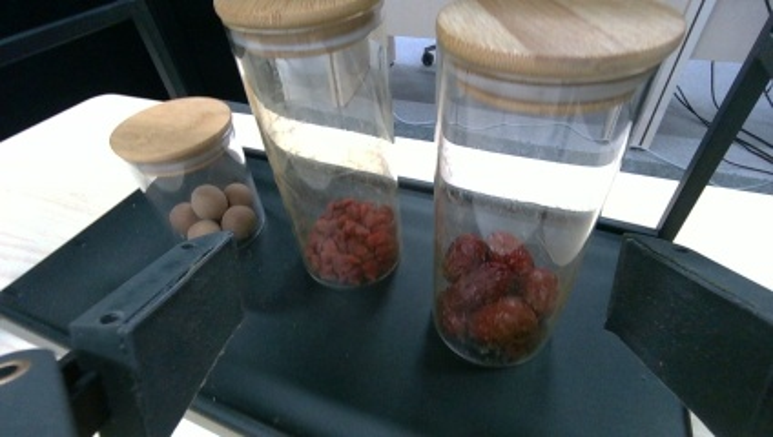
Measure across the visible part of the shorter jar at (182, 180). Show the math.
Real span ~ 5.9 cm
Edge pixels: (145, 193), (243, 160)
Span in the image = sqrt((243 - 145)**2 + (193 - 160)**2) = 103 px
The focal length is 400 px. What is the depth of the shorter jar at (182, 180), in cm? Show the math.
Depth = focal length * real span / span in the image = 400 * 5.9 / 103 = 22.9 cm
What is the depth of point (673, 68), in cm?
121.4
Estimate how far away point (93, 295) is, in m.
0.25
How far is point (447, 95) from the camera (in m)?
0.12
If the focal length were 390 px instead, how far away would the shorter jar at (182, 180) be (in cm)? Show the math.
Depth = focal length * real span / span in the image = 390 * 5.9 / 103 = 22.3 cm
